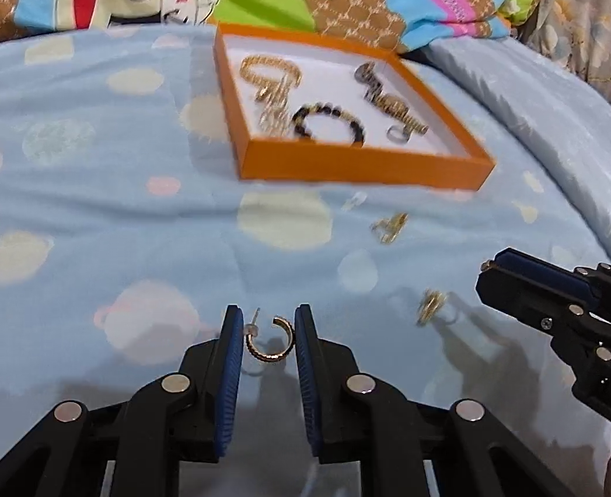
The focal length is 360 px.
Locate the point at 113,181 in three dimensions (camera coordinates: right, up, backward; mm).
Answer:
(-108, 37, -180)

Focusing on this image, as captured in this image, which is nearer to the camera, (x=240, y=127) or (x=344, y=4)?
(x=240, y=127)

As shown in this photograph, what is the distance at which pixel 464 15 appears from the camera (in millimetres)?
553

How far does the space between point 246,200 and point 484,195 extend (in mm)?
208

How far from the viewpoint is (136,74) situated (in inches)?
9.76

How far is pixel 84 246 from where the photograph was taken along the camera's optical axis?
153 millimetres

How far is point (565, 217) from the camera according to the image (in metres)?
0.320

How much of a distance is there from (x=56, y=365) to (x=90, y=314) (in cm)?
2.9

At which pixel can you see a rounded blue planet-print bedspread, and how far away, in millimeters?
(33, 205), 154 millimeters

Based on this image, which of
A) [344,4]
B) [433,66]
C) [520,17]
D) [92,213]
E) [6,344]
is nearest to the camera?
[6,344]

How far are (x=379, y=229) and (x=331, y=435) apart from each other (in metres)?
0.160

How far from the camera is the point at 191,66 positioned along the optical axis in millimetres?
276

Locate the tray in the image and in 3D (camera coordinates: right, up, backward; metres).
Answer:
(360,164), at (0.035, 0.053, -0.222)

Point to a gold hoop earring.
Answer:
(270,343)

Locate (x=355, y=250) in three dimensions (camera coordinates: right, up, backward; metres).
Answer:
(0.028, -0.001, -0.202)

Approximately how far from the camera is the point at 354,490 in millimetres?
125

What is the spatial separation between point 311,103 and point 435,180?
4.91 inches

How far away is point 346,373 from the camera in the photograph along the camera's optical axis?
0.294ft

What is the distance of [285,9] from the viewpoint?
0.412 m

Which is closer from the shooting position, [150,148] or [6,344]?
[6,344]
